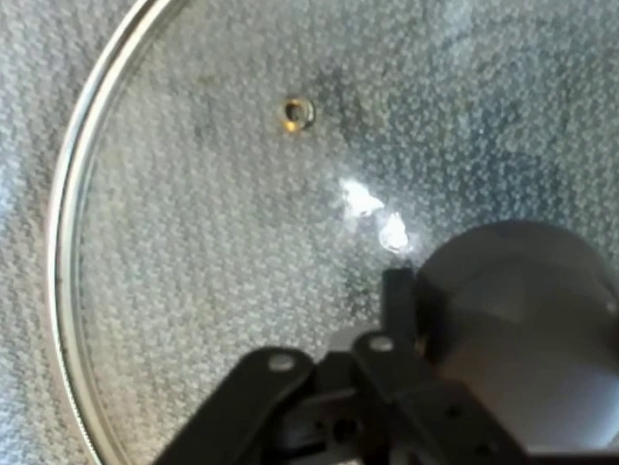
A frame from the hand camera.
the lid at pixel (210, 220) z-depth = 20.2 centimeters.
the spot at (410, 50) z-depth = 18.8 centimeters.
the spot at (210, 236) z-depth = 20.3 centimeters.
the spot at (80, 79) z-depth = 20.0 centimeters.
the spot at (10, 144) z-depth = 20.4 centimeters.
